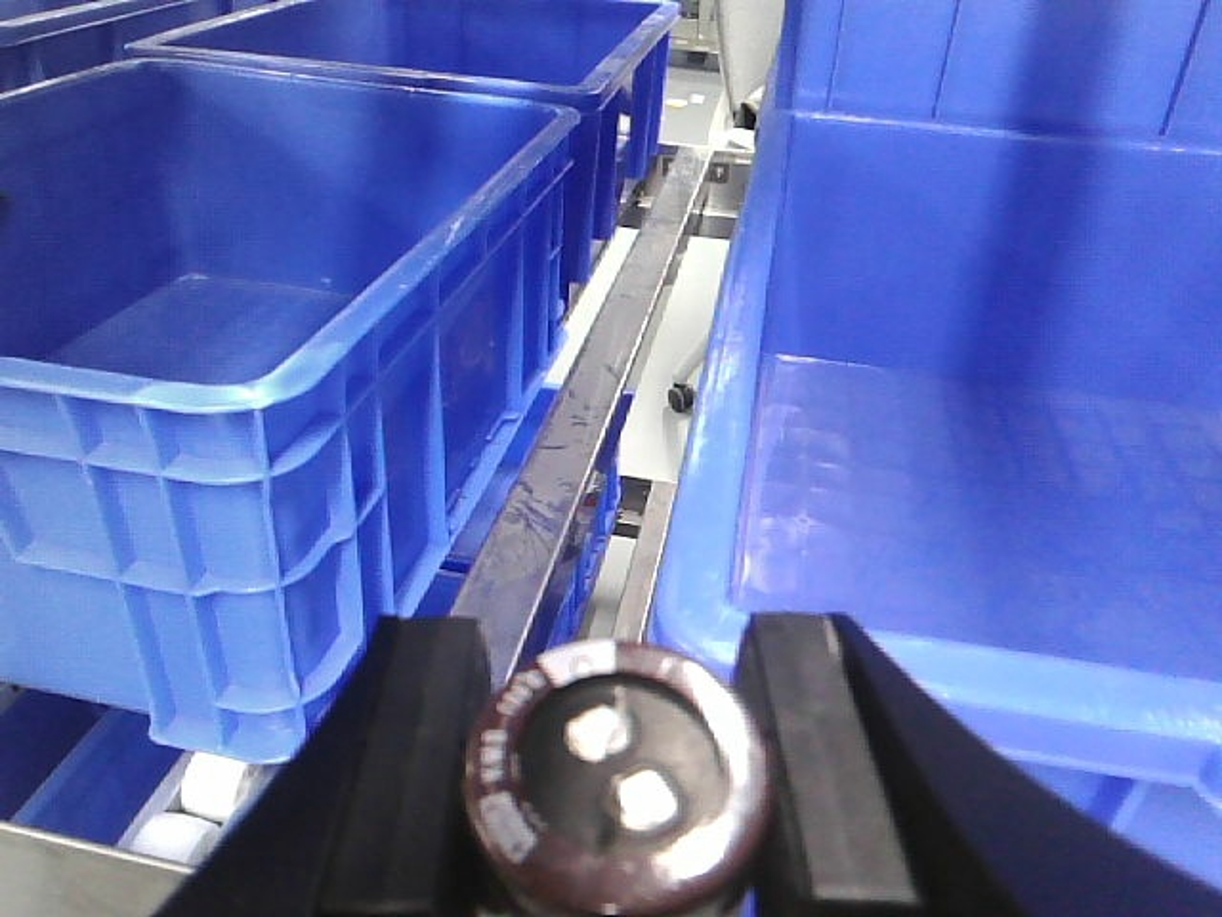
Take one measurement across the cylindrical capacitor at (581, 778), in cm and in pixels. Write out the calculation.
Physical span ≈ 2.7 cm
Edge pixels: (466, 778), (766, 778)
Apparent span = 766 − 466 = 300 px
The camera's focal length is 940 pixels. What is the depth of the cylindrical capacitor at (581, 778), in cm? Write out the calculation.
Distance = focal length × physical span ÷ apparent span = 940 × 2.7 ÷ 300 = 8.5 cm
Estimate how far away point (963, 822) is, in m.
0.073
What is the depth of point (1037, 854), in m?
0.070
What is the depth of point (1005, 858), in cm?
7.0
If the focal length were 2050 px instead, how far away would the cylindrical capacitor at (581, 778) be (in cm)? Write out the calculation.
Distance = focal length × physical span ÷ apparent span = 2050 × 2.7 ÷ 300 = 18.4 cm
